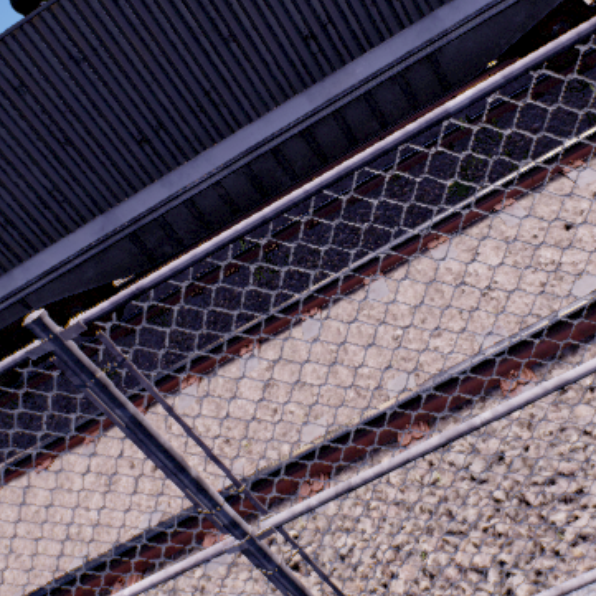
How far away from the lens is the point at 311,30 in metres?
6.06

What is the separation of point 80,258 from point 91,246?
0.26 m

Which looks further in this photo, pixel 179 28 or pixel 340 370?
pixel 179 28

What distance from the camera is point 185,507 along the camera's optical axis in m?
4.30

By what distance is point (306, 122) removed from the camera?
6.42 m

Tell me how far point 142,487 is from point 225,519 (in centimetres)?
306

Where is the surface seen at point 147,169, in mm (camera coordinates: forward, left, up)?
(7069, 1958, 1738)

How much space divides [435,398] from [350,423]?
560 mm

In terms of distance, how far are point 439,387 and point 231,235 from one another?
88.3 inches

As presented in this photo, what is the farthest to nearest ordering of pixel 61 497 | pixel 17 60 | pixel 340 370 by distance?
pixel 17 60
pixel 61 497
pixel 340 370

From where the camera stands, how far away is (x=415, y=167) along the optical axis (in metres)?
7.00

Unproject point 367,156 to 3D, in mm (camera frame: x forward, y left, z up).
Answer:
(1406, -194, 395)

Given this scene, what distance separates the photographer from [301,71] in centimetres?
630

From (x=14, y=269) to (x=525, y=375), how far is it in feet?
23.2

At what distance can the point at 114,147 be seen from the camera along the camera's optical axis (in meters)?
6.93

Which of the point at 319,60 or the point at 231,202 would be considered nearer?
the point at 319,60

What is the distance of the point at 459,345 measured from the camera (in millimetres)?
3788

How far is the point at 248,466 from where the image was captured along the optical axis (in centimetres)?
422

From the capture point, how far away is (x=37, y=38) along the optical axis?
247 inches

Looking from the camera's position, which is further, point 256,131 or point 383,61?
point 256,131

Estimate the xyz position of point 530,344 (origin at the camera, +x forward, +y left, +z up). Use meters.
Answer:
(3.20, -1.44, -0.28)

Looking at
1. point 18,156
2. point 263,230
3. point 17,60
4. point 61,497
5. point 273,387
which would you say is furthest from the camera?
point 263,230

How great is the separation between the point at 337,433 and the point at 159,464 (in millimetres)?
1688
